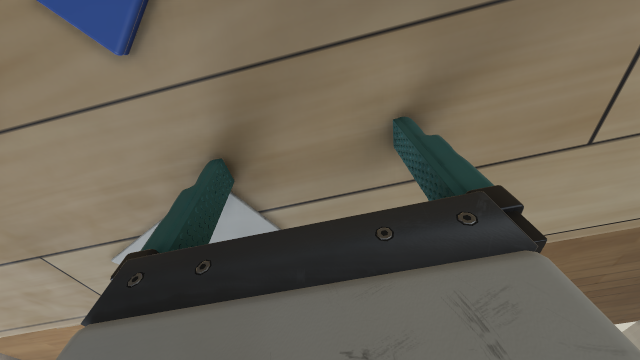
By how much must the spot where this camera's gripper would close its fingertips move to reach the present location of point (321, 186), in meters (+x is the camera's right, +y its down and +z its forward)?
(0.009, 0.023, 0.018)

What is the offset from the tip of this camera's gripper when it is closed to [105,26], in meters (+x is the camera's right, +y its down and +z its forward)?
(-0.086, -0.049, -0.051)

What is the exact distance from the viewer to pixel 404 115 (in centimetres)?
14.0

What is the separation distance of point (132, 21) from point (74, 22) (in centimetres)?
2.4

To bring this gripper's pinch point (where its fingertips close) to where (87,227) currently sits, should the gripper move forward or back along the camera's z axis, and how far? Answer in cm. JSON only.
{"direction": "forward", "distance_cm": 2.9}

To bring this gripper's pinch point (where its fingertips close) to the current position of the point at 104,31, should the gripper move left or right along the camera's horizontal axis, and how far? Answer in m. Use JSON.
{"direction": "left", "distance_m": 0.087}

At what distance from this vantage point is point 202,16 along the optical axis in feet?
0.349

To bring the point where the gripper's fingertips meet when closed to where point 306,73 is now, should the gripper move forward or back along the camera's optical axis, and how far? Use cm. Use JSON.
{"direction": "back", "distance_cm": 2.8}

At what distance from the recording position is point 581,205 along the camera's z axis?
0.197 m

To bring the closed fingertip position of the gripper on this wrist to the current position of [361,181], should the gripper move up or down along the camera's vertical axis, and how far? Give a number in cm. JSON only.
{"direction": "down", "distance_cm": 1.9}

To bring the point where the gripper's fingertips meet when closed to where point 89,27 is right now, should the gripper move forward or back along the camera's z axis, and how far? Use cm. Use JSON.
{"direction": "back", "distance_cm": 5.1}

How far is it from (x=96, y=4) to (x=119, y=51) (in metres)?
0.017

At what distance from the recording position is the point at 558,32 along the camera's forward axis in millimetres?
118

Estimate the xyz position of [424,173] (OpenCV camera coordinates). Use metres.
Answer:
(0.049, -0.003, 0.107)

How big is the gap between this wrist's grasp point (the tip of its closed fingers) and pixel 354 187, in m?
0.046

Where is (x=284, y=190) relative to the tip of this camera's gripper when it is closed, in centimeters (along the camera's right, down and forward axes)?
(-1.8, 2.6, 1.8)

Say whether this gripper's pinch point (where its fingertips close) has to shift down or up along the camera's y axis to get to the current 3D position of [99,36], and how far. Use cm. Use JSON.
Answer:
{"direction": "up", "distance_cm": 4.6}

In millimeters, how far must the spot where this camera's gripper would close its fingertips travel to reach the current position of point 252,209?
65

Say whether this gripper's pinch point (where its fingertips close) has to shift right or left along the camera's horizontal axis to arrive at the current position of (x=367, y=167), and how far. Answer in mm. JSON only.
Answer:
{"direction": "right", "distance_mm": 41}

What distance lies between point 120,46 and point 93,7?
0.58 inches
